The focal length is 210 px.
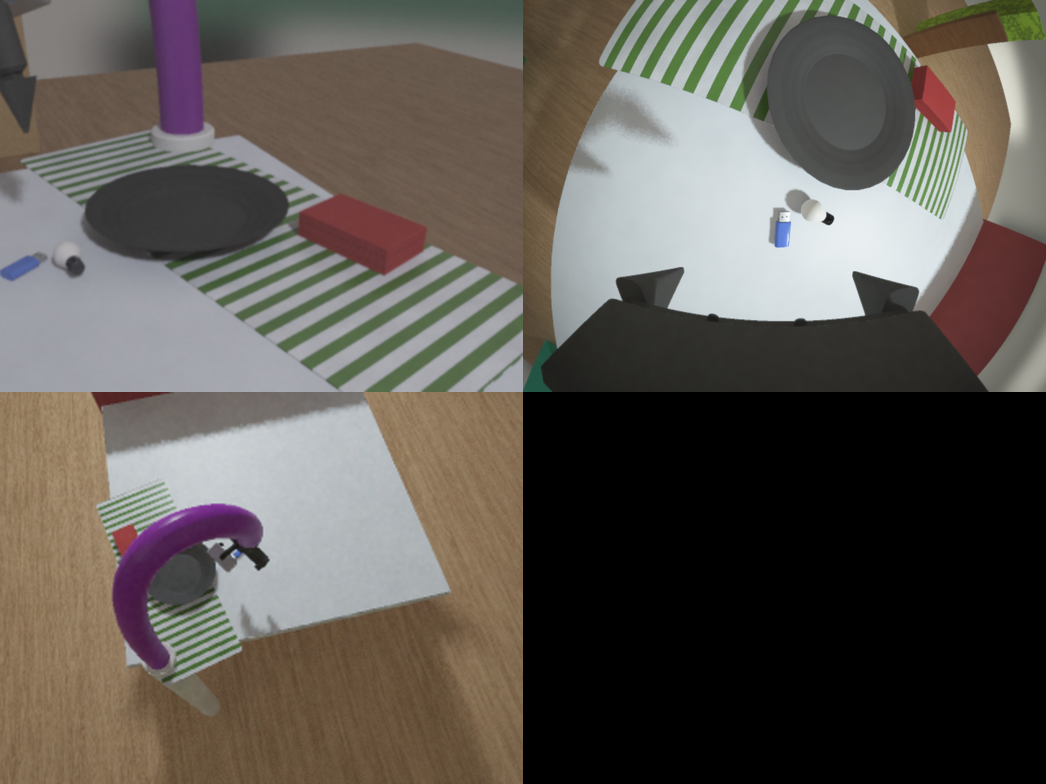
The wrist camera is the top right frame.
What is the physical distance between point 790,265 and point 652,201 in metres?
0.181

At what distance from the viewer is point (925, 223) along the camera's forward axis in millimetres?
343

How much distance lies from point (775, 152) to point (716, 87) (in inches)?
3.64

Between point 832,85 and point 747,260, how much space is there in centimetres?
22.6

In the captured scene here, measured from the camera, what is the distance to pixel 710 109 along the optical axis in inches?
7.25

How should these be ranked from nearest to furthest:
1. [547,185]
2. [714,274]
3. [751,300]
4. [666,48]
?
1. [666,48]
2. [714,274]
3. [751,300]
4. [547,185]

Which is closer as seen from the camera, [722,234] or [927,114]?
[722,234]

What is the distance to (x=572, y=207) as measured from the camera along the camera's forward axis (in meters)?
0.150

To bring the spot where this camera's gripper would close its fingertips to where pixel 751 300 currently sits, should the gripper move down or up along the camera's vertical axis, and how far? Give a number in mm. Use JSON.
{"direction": "down", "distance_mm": 91}

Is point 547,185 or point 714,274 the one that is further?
point 547,185

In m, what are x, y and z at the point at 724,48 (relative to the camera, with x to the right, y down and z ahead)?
(-0.061, -0.150, 0.169)

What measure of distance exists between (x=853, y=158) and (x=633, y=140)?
0.244 metres

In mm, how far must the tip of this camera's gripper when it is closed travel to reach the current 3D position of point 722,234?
114

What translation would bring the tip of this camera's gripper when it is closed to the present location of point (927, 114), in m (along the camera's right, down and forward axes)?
(0.241, -0.181, 0.143)

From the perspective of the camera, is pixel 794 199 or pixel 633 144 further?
pixel 794 199

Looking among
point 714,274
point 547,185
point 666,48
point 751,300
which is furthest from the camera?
point 547,185

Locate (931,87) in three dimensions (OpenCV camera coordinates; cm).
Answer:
(22.7, -16.8, 23.4)

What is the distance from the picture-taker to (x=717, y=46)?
166 millimetres

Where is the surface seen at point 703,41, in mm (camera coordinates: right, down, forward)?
(-82, -156, 160)

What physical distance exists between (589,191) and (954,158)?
23.68 inches

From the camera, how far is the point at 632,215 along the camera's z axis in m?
0.180

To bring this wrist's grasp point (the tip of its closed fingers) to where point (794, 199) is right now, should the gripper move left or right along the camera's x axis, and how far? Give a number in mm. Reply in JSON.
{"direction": "right", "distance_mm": 22}

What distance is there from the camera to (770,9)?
0.169 meters

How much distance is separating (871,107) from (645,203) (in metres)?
0.286

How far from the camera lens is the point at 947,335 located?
0.426 metres

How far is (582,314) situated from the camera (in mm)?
171

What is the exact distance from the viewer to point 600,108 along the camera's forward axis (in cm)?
14.2
